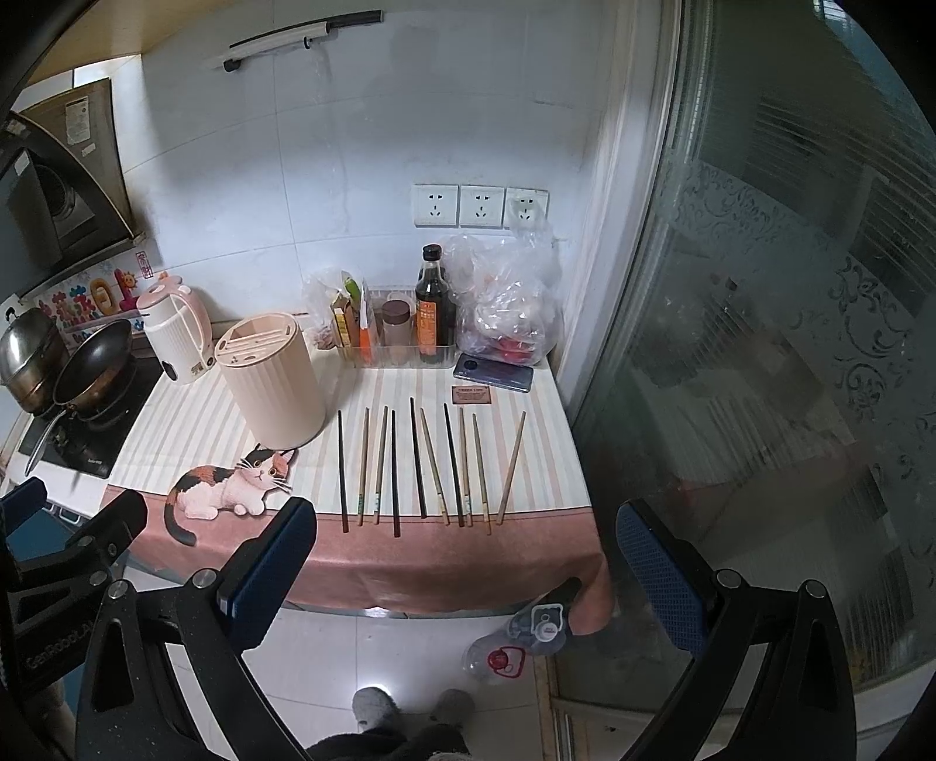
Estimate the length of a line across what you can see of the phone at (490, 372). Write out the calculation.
Actual size ≈ 15.7 cm
Opposite edges: (456, 365), (531, 381)
Apparent size = √((531 − 456)² + (381 − 365)²) = 77 px
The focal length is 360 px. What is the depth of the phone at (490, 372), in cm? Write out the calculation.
Depth = focal length × actual size / apparent size = 360 × 15.7 / 77 = 73.4 cm
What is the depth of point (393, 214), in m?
0.647
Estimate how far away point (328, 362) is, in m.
0.738
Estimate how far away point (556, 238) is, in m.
0.705
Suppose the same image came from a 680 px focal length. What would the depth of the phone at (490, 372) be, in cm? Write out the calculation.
Depth = focal length × actual size / apparent size = 680 × 15.7 / 77 = 138.6 cm
